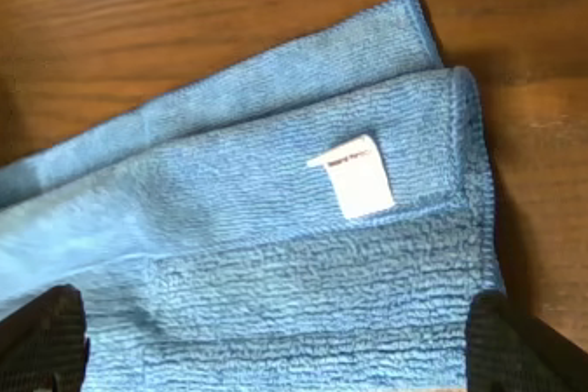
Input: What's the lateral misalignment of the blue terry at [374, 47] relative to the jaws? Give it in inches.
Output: right: 1.5in
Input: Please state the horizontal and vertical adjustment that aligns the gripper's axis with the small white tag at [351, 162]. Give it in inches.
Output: right: 1.1in, down: 0.9in
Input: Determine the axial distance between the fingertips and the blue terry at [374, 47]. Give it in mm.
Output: 139mm
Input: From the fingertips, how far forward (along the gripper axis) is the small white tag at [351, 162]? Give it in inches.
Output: 4.1in
